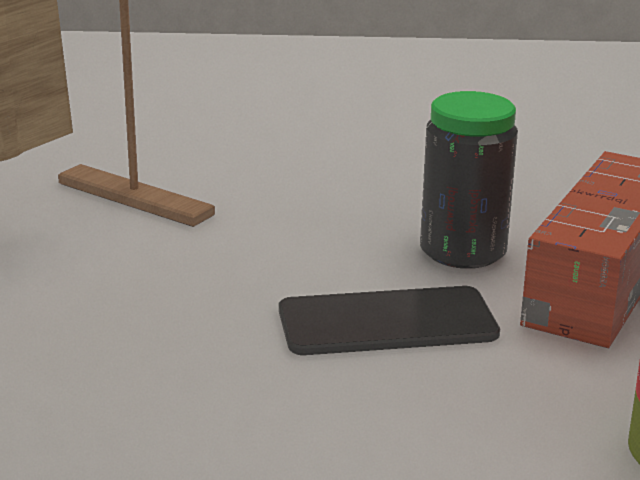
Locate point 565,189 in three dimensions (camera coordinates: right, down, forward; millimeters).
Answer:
(228, -47, 1162)

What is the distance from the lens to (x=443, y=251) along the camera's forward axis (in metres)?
1.009

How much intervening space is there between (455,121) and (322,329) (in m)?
0.194

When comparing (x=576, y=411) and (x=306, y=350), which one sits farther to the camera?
(x=306, y=350)

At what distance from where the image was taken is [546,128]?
1303mm

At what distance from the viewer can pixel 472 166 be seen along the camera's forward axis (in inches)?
38.18

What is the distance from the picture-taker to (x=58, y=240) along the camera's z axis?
1.051m

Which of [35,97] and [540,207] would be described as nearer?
[35,97]

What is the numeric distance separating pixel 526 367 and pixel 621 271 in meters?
0.096

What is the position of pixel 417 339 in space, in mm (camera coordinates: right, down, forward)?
(70, 72, 900)

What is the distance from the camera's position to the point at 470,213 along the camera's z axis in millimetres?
988

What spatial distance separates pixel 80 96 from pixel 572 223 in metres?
0.651

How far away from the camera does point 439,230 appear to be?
100.4cm

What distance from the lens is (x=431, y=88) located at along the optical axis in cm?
141.1

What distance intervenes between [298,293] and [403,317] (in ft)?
0.307

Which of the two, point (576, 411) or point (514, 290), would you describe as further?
point (514, 290)

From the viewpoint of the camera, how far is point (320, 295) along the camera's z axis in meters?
0.955
